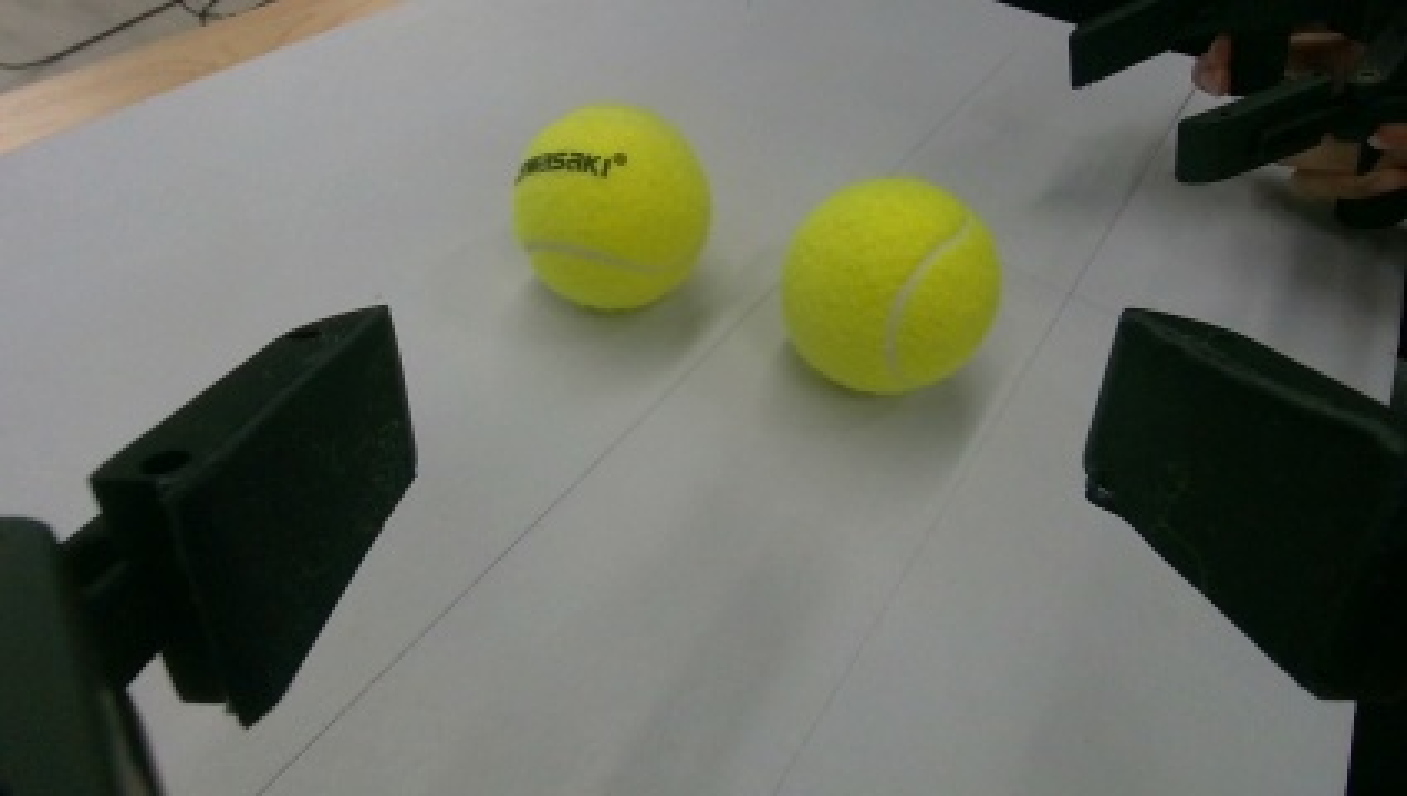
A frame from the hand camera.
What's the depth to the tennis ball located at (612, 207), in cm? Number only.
21.4
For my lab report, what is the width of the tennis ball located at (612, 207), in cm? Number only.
6.1
